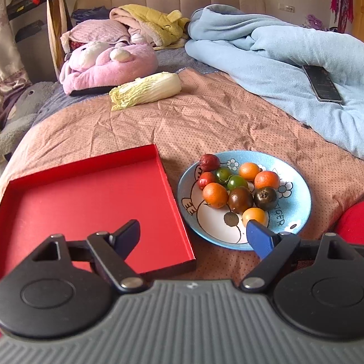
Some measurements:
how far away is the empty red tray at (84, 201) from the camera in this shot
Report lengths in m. 0.331 m
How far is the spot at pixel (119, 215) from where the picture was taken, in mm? 309 mm
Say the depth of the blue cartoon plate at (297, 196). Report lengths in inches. 11.5 in
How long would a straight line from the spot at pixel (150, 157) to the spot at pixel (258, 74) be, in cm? 38.5 cm
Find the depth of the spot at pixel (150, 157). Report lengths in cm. 39.5 cm
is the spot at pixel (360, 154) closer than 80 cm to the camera yes
